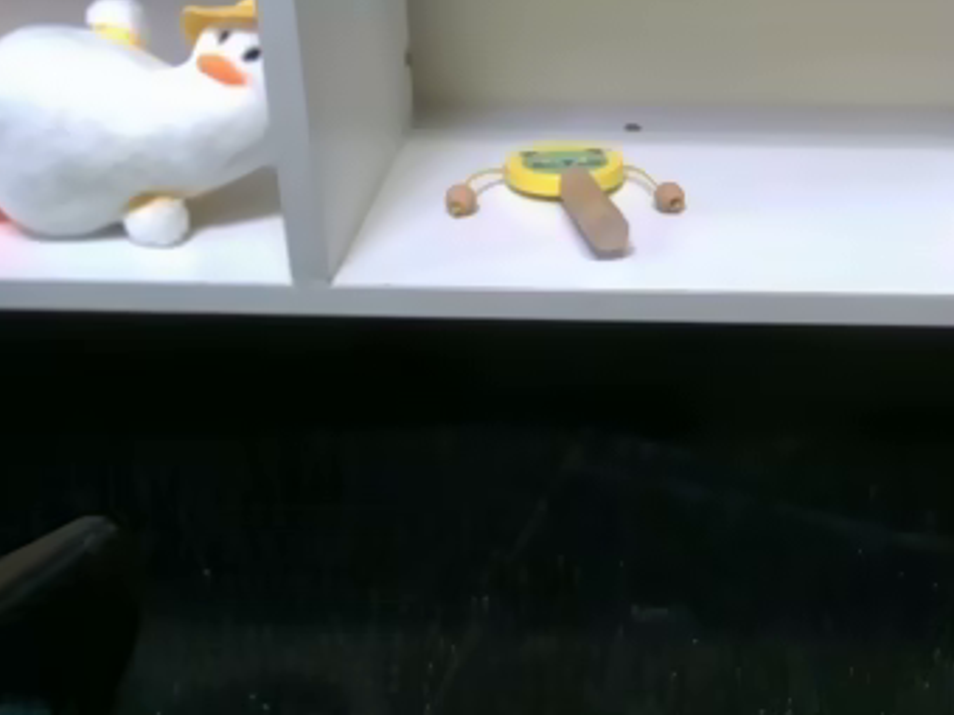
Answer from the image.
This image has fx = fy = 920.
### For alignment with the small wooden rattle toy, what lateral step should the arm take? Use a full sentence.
Relative to the jaws, the side-to-side position of the small wooden rattle toy is 0.3 inches left.

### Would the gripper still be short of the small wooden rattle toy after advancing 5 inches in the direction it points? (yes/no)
yes

